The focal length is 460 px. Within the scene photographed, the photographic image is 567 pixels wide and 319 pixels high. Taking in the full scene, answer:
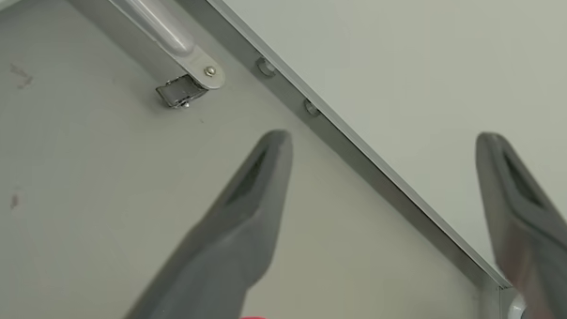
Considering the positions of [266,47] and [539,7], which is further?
[266,47]

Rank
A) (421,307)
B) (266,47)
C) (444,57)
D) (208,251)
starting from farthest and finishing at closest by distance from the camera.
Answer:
1. (421,307)
2. (266,47)
3. (444,57)
4. (208,251)

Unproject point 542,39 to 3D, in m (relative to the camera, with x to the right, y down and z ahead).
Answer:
(0.335, -0.155, 0.534)

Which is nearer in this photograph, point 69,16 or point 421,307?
point 69,16

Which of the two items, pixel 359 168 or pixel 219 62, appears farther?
pixel 359 168

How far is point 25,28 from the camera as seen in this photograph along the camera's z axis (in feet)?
1.85

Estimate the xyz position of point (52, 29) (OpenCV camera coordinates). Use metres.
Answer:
(-0.271, -0.156, 0.584)

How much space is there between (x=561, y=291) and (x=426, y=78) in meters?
0.61

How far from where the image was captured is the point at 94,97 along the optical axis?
585 millimetres

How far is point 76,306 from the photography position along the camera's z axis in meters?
0.49

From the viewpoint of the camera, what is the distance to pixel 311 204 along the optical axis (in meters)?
0.74

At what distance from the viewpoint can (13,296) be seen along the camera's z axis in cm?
46.5

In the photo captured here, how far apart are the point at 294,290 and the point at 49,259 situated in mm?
303

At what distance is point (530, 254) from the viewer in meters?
0.07

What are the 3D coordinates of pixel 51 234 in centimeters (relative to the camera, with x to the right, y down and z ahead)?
(-22.5, 7.2, 50.3)

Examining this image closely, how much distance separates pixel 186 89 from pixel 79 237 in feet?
0.68

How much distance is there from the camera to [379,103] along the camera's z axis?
69.5 cm

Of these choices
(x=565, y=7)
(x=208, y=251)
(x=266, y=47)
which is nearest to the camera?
(x=208, y=251)

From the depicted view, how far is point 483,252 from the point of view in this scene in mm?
847

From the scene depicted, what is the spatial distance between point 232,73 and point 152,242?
0.983 feet

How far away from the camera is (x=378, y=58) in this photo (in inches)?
25.15

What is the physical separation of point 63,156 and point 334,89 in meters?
0.37

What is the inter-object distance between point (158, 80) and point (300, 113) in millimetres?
258
